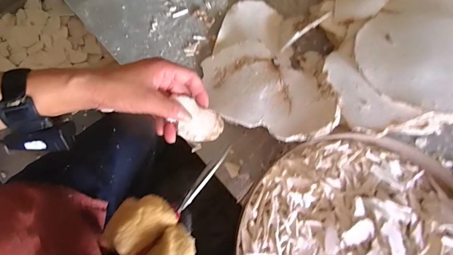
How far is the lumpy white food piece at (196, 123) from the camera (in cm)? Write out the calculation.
Opposite edges: (177, 125), (224, 125)
Physical size ~ 5.5 cm
Apparent size = 224 - 177 = 47 px
Focal length ~ 310 px
Distance from the camera = focal length * physical size / apparent size = 310 * 5.5 / 47 = 36.3 cm
